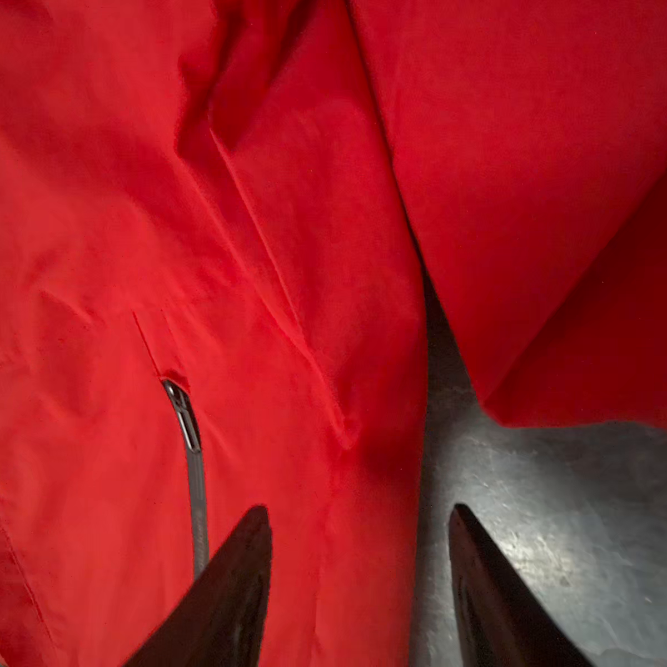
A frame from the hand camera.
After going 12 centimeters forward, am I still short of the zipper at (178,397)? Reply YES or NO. NO
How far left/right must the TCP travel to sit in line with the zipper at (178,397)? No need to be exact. 9 centimeters to the left
